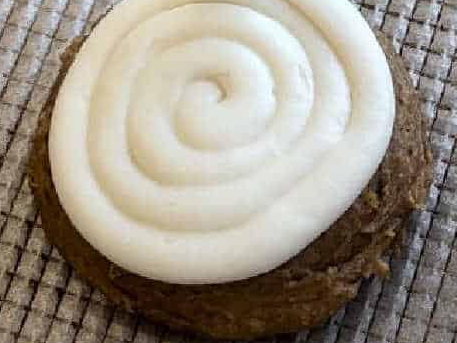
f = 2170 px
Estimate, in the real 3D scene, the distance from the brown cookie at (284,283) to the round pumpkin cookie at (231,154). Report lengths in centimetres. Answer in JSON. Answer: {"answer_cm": 2.3}
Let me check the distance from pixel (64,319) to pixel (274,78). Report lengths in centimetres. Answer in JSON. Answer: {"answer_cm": 5.6}
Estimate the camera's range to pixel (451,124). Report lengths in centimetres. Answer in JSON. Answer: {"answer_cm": 37.9}
